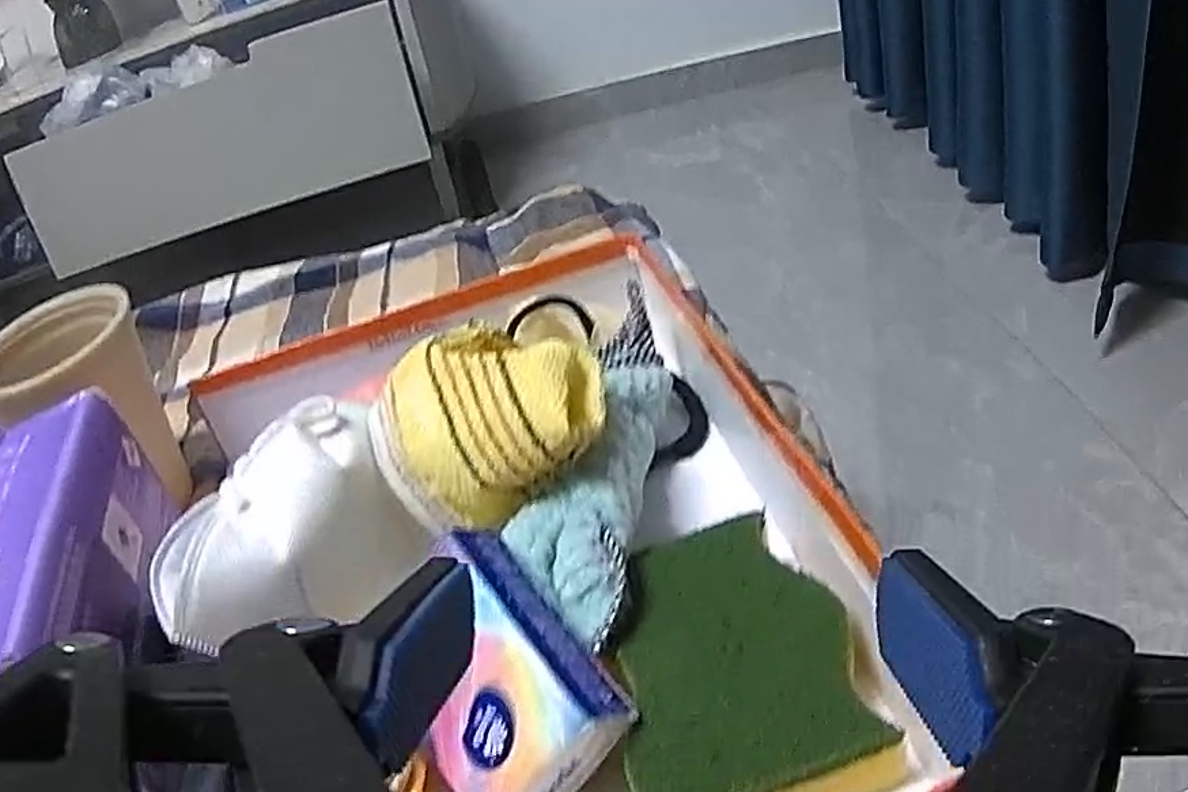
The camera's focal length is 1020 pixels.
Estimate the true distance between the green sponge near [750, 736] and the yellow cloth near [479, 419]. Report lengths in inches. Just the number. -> 5.0
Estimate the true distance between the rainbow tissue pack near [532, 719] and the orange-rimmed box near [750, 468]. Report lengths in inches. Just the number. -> 5.4
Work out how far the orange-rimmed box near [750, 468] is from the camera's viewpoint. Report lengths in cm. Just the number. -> 35.3
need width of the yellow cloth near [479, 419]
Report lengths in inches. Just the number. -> 2.9
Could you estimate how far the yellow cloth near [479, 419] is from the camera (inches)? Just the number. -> 12.0
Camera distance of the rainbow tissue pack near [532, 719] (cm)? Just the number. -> 24.1
